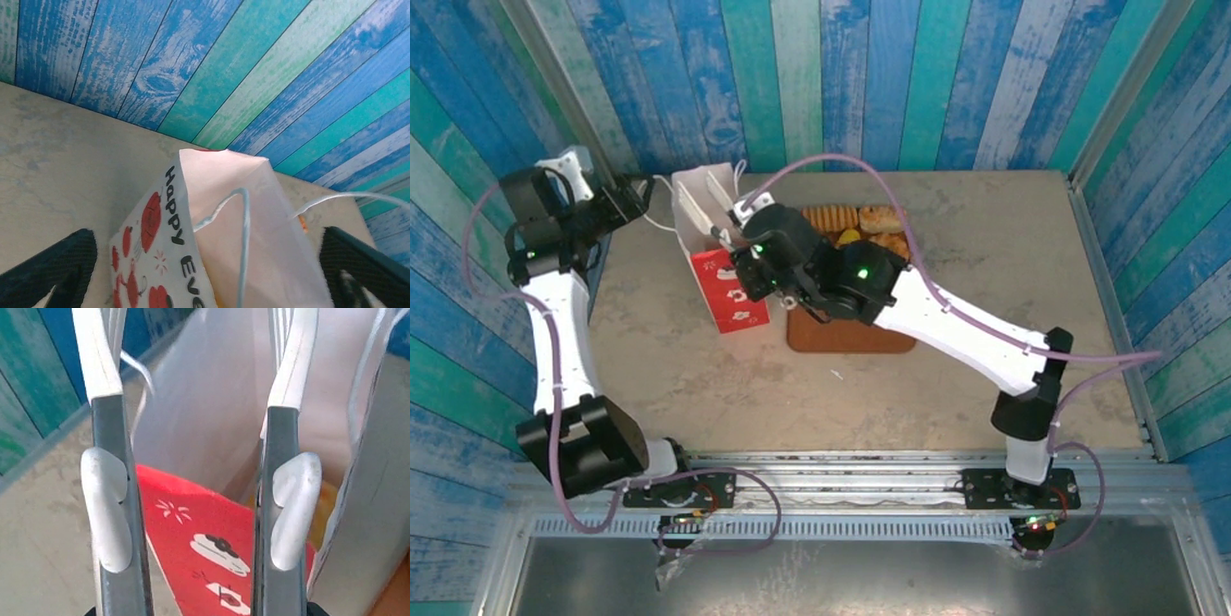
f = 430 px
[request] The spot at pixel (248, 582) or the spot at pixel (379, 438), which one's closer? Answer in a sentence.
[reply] The nearer one is the spot at pixel (248, 582).
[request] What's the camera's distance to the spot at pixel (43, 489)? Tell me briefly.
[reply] Looks like 54.1 cm.
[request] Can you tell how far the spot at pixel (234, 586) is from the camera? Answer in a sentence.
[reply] Its depth is about 28.9 cm.
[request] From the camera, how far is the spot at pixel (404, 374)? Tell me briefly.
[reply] Looks like 58.7 cm.
